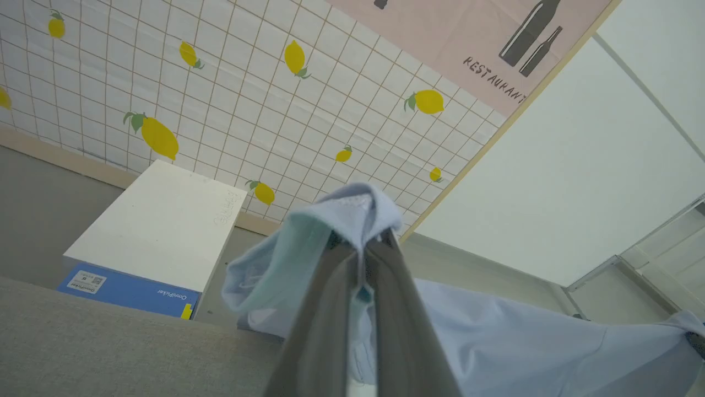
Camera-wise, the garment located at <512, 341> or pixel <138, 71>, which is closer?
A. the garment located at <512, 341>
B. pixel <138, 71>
A. the garment located at <512, 341>
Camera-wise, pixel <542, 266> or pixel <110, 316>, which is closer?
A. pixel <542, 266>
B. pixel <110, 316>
B. pixel <110, 316>
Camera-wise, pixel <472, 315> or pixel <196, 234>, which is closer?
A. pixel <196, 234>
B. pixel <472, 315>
B. pixel <472, 315>
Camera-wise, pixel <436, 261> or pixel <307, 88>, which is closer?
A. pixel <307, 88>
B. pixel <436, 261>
A. pixel <307, 88>
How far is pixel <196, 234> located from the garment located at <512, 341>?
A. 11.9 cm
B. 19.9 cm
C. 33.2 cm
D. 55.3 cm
D. 55.3 cm
